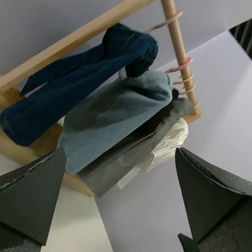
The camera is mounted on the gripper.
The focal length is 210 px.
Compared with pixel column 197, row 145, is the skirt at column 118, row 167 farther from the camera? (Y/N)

N.

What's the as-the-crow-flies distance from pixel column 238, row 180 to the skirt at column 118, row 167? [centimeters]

It comes to 45.7 centimeters.

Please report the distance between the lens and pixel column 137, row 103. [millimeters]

Close to 512 millimeters.

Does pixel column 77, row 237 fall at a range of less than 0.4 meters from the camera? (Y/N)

N.

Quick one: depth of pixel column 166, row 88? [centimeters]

About 51.7 centimeters.

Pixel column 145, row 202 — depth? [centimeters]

90.1 centimeters or so.

